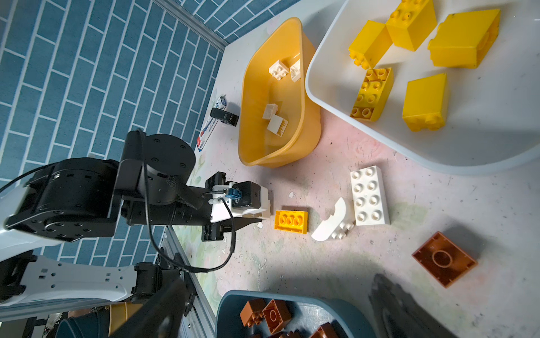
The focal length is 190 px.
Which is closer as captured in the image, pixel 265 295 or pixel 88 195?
pixel 88 195

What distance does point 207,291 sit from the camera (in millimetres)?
470

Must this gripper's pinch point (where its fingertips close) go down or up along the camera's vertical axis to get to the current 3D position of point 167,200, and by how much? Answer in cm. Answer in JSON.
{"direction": "up", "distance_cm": 2.5}

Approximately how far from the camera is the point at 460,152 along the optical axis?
18.6cm

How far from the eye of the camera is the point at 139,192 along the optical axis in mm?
206

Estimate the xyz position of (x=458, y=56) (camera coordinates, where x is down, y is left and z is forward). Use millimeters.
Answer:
(-112, -183, 189)

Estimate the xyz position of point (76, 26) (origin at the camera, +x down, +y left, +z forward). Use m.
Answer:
(-0.399, 0.564, 0.541)

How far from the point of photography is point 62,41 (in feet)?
1.747

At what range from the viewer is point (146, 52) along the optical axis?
0.649 meters

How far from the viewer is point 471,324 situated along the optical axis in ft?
0.521

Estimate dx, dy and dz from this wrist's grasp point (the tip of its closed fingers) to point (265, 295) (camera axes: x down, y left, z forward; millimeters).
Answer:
(92, 10, 150)

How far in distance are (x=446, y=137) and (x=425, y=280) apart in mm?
137

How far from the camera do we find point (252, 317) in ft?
0.972

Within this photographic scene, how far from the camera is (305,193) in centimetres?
31.3

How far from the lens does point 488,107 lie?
179 millimetres

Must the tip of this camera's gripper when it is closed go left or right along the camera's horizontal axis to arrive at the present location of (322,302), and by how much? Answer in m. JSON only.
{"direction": "right", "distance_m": 0.049}

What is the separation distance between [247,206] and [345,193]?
13.6 cm

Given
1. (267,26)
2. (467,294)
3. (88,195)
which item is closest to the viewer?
(467,294)

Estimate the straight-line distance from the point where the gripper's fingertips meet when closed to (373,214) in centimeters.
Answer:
16.3

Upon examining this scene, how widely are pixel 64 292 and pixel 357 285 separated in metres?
0.486

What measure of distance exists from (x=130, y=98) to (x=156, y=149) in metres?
0.641

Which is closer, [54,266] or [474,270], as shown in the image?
[474,270]

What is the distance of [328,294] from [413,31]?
1.037 feet

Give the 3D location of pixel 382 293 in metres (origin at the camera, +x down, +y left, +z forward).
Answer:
(0.048, -0.048, 0.083)

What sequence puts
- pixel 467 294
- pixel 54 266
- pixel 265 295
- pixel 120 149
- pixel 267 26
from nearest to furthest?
pixel 467 294, pixel 265 295, pixel 54 266, pixel 267 26, pixel 120 149

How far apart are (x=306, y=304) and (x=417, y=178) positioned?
0.209 meters

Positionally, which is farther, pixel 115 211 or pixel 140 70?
pixel 140 70
